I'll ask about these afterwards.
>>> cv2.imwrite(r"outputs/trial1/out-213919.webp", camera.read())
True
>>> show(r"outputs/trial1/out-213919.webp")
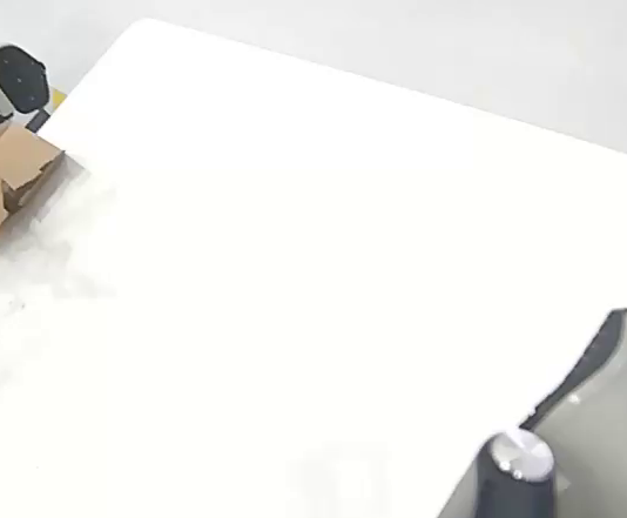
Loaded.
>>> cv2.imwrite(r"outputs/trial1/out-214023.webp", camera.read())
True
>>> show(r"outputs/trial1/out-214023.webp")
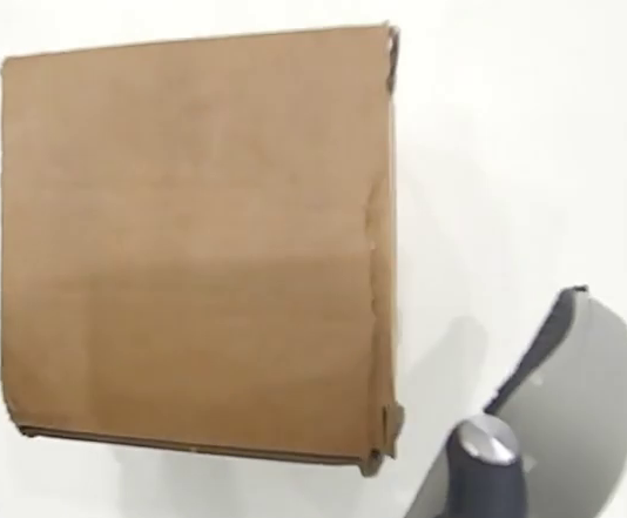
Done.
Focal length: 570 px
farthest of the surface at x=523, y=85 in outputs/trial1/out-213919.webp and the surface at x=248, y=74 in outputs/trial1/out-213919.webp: the surface at x=523, y=85 in outputs/trial1/out-213919.webp
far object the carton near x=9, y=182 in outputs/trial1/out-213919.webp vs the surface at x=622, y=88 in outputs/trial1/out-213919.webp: the surface at x=622, y=88 in outputs/trial1/out-213919.webp
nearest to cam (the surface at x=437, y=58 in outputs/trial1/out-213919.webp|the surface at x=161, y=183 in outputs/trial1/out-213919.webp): the surface at x=161, y=183 in outputs/trial1/out-213919.webp
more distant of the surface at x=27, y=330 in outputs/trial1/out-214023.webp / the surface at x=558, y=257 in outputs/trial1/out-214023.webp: the surface at x=558, y=257 in outputs/trial1/out-214023.webp
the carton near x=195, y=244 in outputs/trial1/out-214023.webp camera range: 10.6 centimeters
